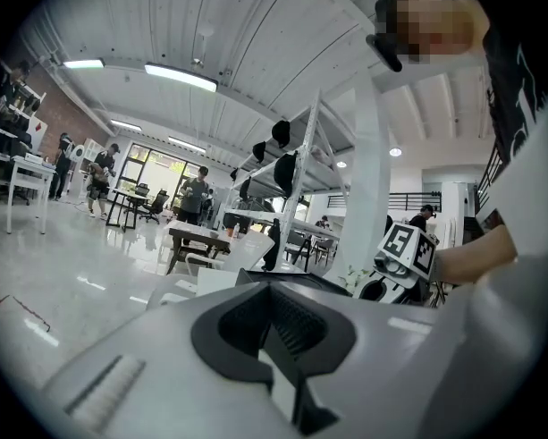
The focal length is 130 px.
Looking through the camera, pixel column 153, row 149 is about 3.54 m away.
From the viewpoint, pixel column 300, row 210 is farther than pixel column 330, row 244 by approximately 2.21 m.
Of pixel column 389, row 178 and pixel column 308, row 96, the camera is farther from pixel column 308, row 96.
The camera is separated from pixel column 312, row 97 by 1.63 m.
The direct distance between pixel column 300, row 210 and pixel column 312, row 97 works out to 4.84 m.
